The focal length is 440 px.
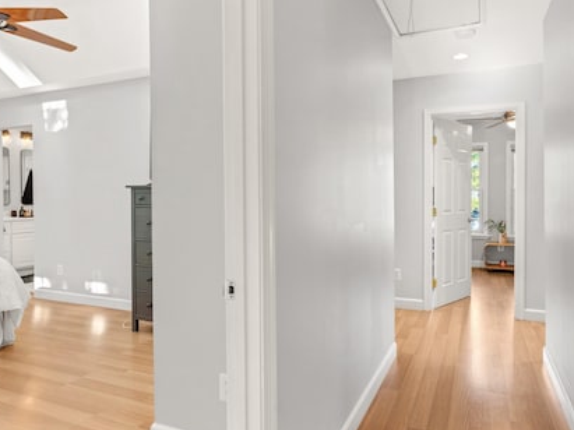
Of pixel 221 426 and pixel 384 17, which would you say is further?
pixel 384 17

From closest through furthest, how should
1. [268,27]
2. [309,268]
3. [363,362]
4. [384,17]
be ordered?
1. [268,27]
2. [309,268]
3. [363,362]
4. [384,17]

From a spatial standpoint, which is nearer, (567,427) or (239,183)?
(239,183)

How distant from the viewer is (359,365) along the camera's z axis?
2.41 meters

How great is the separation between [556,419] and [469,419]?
0.47 meters

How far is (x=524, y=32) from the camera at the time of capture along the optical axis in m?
3.35

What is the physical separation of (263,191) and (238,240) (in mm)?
175

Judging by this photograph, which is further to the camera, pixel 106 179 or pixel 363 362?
pixel 106 179

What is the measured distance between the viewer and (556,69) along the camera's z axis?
254cm

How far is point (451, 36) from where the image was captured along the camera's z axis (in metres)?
3.51

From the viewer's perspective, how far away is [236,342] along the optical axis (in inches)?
55.7

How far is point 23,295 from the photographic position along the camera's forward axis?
12.5 ft

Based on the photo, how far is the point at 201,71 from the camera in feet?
6.62

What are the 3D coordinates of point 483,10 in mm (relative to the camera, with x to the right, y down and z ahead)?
(1381, -1434, 2987)

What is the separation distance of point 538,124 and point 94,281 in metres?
4.98

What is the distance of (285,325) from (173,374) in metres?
0.91

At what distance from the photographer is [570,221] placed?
2.25 metres

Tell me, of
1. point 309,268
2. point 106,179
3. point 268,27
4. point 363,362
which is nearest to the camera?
point 268,27

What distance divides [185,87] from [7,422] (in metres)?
2.04

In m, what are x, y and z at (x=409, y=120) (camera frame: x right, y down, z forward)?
(1.34, -1.02, 4.70)

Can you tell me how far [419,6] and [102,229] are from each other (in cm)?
398

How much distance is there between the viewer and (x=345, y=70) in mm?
2149

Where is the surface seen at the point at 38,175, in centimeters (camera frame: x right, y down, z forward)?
(-297, -48, 549)
